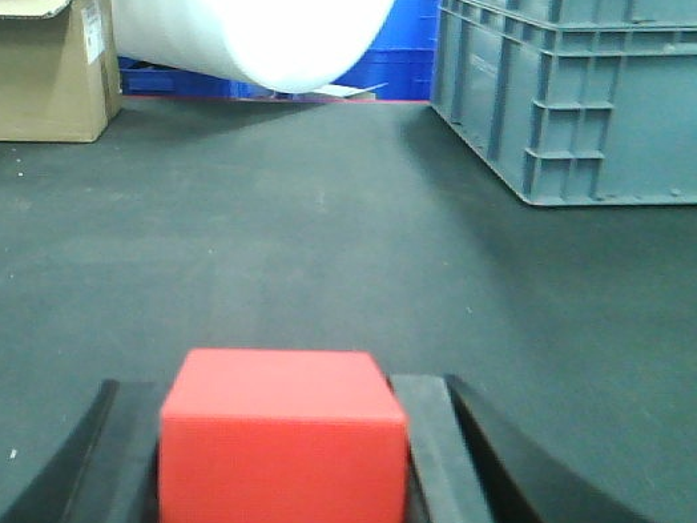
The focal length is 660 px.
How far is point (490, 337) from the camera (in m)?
0.607
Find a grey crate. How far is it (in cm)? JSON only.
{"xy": [571, 80], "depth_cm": 80.0}
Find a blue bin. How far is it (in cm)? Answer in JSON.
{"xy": [397, 32], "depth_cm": 159.2}
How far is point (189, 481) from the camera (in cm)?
8.6
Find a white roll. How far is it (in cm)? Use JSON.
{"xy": [258, 12], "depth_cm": 116.2}
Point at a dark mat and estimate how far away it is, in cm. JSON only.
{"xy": [273, 238], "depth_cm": 80.4}
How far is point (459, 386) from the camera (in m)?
0.103
